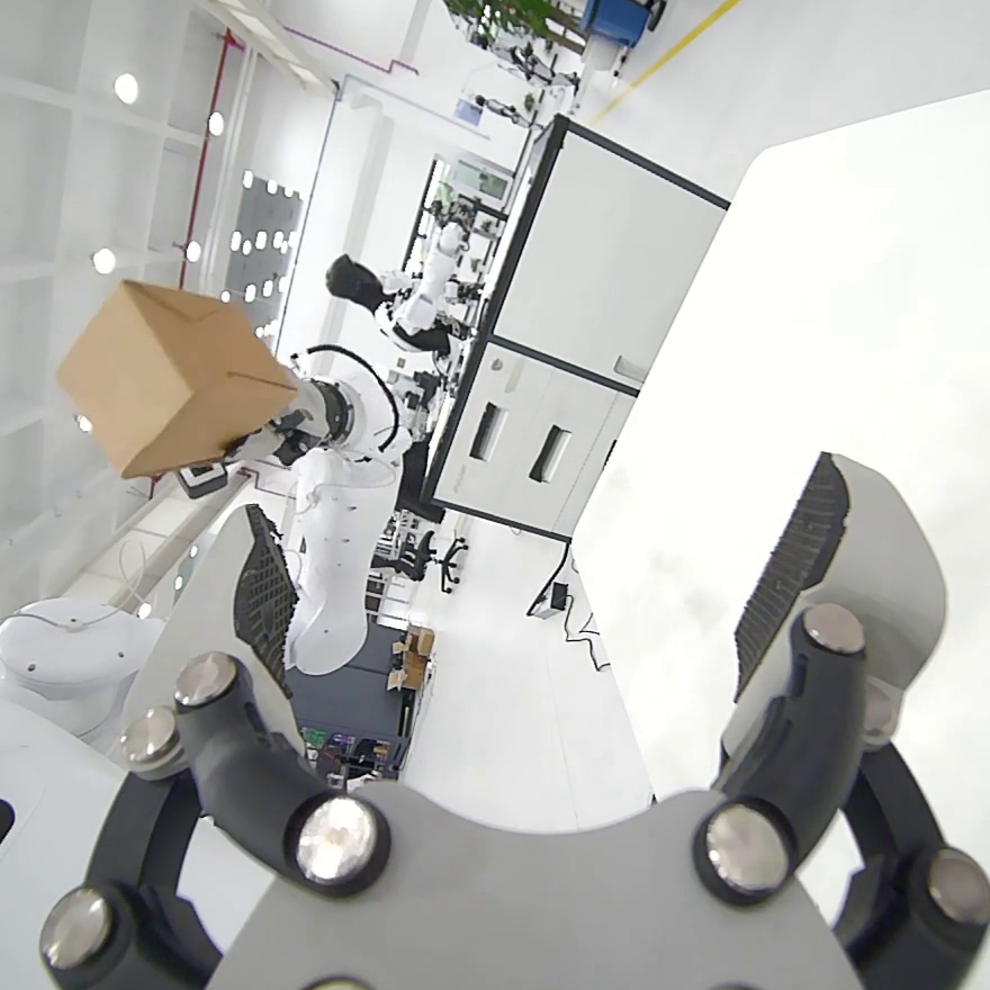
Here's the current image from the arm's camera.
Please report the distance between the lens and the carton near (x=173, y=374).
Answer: From where the picture was taken, the carton near (x=173, y=374) is about 28.4 cm away.
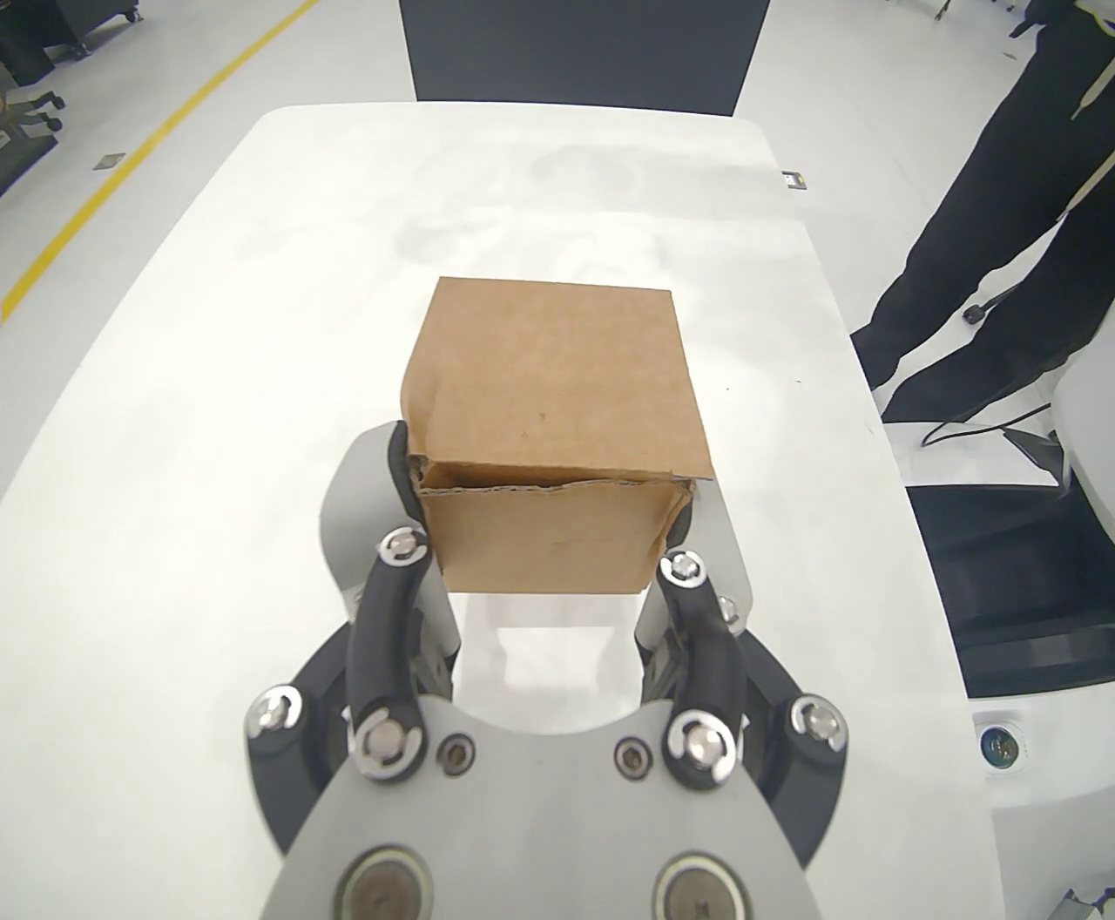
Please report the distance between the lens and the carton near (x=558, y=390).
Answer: From where the picture was taken, the carton near (x=558, y=390) is about 11.3 cm away.
